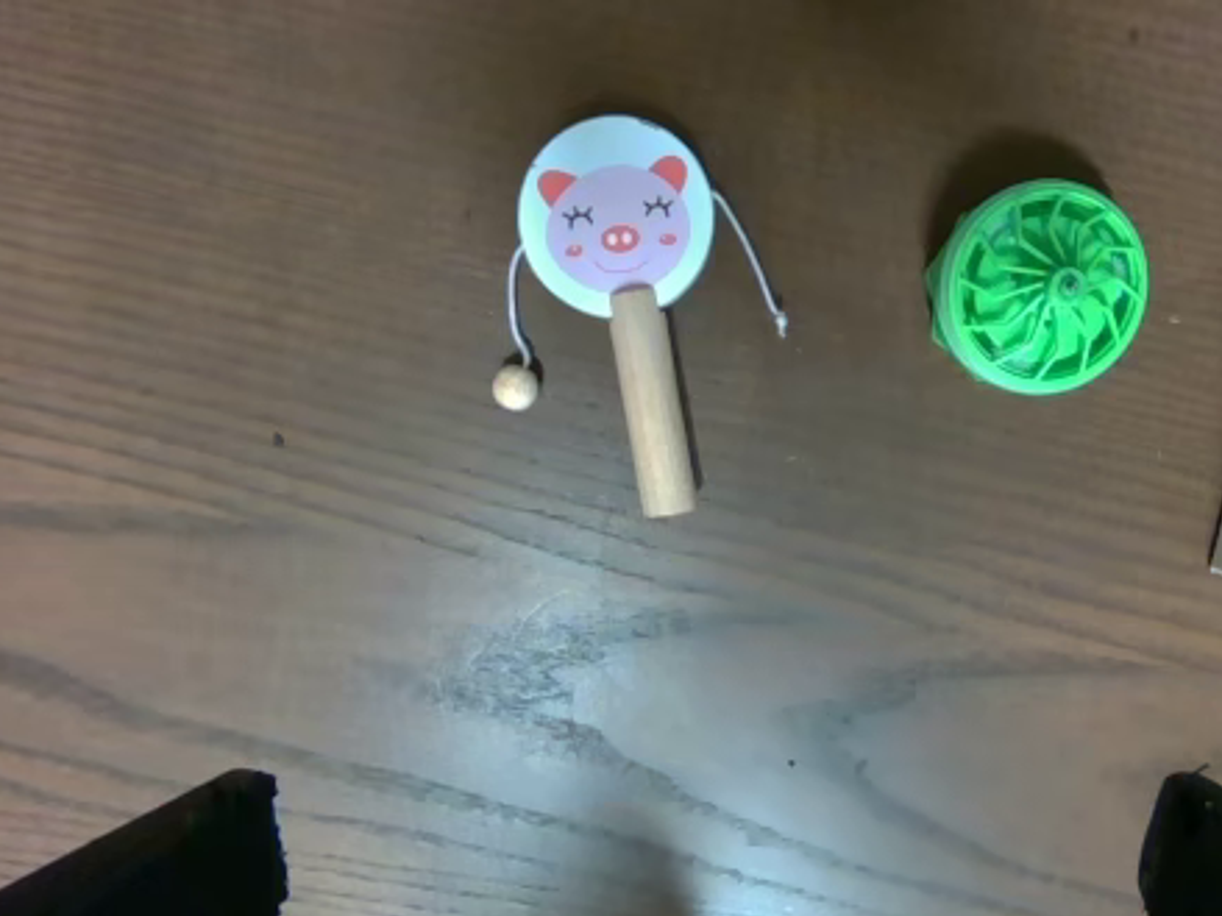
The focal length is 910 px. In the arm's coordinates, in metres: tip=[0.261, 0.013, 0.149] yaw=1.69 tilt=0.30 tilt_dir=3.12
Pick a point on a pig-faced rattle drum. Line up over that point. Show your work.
Pig-faced rattle drum: pixel (616, 193)
Spot straight below the gripper: (672, 531)
Offset right in the image ≈ -0.016 m
Offset up in the image ≈ 0.088 m
Image right, in the arm's axes = (cos(yaw), sin(yaw)) = (cos(1.69), sin(1.69)) = (-0.119, 0.993)
Image up, in the arm's axes = (-sin(yaw), cos(yaw)) = (-0.993, -0.119)
Move = offset right * image right + offset up * image up = -0.016 * (-0.119, 0.993) + 0.088 * (-0.993, -0.119) = (-0.085, -0.026) m
Target = tip + move = (0.261, 0.013) + (-0.085, -0.026) = (0.176, -0.013) m
Distance to move = sqrt((-0.085)^2 + (-0.026)^2) = 0.089 m
Lined up already (within 0.02 m)? 0.089 >= 0.02, so no
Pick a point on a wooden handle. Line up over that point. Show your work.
Wooden handle: pixel (641, 321)
Spot straight below the gripper: (672, 531)
Offset right in the image ≈ -0.009 m
Offset up in the image ≈ 0.058 m
Image right, in the arm's axes = (cos(yaw), sin(yaw)) = (cos(1.69), sin(1.69)) = (-0.119, 0.993)
Image up, in the arm's axes = (-sin(yaw), cos(yaw)) = (-0.993, -0.119)
Move = offset right * image right + offset up * image up = -0.009 * (-0.119, 0.993) + 0.058 * (-0.993, -0.119) = (-0.057, -0.016) m
Target = tip + move = (0.261, 0.013) + (-0.057, -0.016) = (0.204, -0.003) m
Distance to move = sqrt((-0.057)^2 + (-0.016)^2) = 0.059 m
Lined up already (within 0.02 m)? 0.059 >= 0.02, so no
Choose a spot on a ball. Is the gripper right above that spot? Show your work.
Ball: pixel (516, 385)
Spot straight below the gripper: (672, 531)
Offset right in the image ≈ -0.043 m
Offset up in the image ≈ 0.040 m
Image right, in the arm's axes = (cos(yaw), sin(yaw)) = (cos(1.69), sin(1.69)) = (-0.119, 0.993)
Image up, in the arm's axes = (-sin(yaw), cos(yaw)) = (-0.993, -0.119)
Move = offset right * image right + offset up * image up = -0.043 * (-0.119, 0.993) + 0.040 * (-0.993, -0.119) = (-0.035, -0.047) m
Target = tip + move = (0.261, 0.013) + (-0.035, -0.047) = (0.226, -0.034) m
Distance to move = sqrt((-0.035)^2 + (-0.047)^2) = 0.059 m
Lined up (within 0.02 m)? 0.059 >= 0.02, so no
